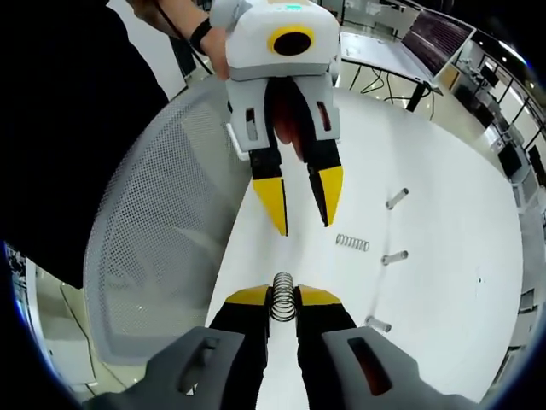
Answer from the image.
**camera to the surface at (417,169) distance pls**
Around 31.5 centimeters.

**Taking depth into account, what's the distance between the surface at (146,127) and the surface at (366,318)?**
Around 41.0 centimeters.

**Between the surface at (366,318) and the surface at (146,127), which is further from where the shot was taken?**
The surface at (366,318).

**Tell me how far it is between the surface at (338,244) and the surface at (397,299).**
Around 14.5 centimeters.

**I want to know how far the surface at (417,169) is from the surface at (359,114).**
Around 19.8 centimeters.

